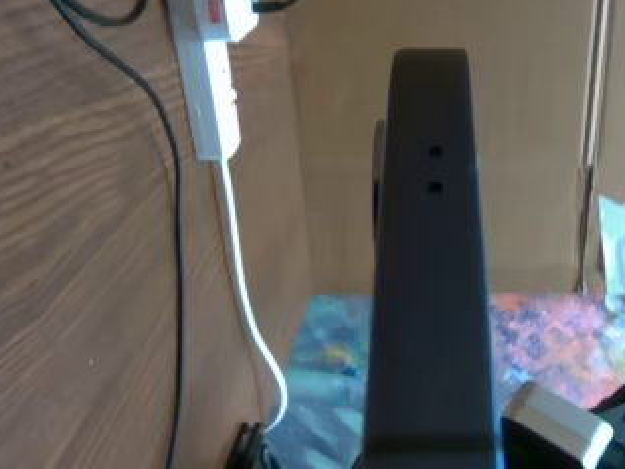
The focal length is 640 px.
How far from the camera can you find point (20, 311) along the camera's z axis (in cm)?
34.8

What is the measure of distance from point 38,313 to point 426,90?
304mm

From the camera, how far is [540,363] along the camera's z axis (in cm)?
109.3

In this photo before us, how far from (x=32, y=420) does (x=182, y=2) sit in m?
0.324

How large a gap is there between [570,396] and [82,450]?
0.939 meters

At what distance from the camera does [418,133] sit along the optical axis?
10.4cm

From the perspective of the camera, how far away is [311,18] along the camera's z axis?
0.917 m

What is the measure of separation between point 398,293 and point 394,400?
0.051 ft

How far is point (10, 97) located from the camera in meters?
0.348

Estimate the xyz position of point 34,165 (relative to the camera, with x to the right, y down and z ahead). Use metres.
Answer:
(-0.139, -0.035, 0.363)

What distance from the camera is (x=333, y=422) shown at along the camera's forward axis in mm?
1191

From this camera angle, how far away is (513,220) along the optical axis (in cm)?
99.4

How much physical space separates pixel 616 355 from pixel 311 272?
21.92 inches

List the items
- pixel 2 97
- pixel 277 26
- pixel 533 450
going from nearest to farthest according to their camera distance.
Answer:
pixel 533 450 → pixel 2 97 → pixel 277 26

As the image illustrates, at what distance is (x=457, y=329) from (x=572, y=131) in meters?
0.935

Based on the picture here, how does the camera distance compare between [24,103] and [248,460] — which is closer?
[24,103]

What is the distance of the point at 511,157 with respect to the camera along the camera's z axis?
0.952 metres

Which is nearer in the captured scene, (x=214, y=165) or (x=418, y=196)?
(x=418, y=196)

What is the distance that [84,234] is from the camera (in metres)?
0.406

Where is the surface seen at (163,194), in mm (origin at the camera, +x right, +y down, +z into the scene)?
(-108, -29, 513)

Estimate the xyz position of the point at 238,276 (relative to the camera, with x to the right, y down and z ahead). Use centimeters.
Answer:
(-7.0, 4.2, 66.0)

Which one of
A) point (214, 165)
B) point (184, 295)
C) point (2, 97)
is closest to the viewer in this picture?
point (2, 97)

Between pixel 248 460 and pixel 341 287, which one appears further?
pixel 341 287
